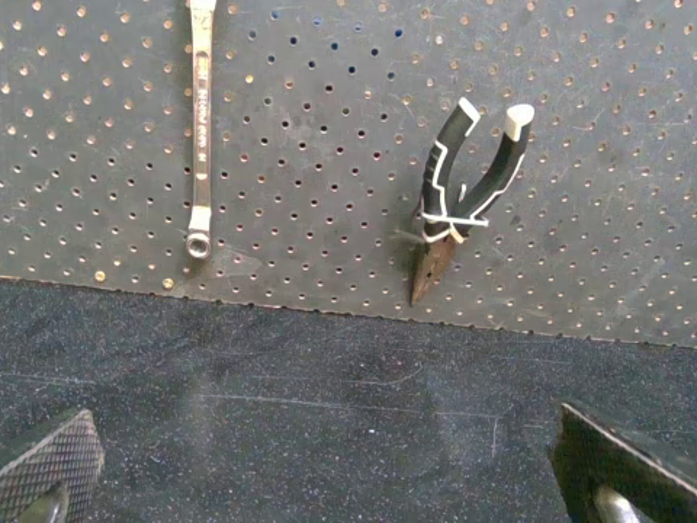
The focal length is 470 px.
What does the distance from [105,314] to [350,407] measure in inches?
7.49

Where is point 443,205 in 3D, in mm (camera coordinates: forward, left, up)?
(312, -61, 36)

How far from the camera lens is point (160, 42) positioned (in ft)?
0.935

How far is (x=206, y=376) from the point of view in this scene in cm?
30.0

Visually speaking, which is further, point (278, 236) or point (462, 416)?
point (278, 236)

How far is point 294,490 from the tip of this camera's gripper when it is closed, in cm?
17.2

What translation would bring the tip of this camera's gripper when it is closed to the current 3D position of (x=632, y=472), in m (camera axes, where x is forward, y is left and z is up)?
(-0.024, -0.049, 0.005)

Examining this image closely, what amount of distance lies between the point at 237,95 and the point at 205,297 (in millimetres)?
156

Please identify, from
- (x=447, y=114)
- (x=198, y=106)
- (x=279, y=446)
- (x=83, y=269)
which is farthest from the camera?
(x=83, y=269)

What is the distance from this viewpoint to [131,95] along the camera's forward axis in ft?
0.973

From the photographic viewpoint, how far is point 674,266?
1.262 feet

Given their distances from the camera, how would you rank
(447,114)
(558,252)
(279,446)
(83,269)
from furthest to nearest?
(558,252)
(83,269)
(447,114)
(279,446)

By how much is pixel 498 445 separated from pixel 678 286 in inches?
8.62

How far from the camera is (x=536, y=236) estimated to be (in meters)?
0.364

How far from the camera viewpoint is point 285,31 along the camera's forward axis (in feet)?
0.946

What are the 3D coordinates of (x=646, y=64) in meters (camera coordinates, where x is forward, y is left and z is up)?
(0.314, -0.190, 0.126)

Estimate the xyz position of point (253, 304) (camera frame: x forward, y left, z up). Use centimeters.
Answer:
(37.2, 7.6, -3.4)

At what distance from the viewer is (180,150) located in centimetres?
31.5

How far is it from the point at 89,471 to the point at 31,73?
0.961 ft

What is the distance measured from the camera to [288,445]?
26.6 cm

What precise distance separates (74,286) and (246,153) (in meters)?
0.175

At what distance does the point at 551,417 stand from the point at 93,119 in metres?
0.363

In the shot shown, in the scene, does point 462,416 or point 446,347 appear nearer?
point 462,416

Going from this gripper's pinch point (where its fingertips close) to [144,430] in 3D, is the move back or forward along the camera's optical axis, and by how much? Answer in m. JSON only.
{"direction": "forward", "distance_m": 0.162}

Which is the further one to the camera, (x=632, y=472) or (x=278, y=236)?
(x=278, y=236)

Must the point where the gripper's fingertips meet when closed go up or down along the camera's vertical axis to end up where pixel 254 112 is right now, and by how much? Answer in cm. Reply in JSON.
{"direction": "up", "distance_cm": 13.5}

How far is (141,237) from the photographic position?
1.116ft
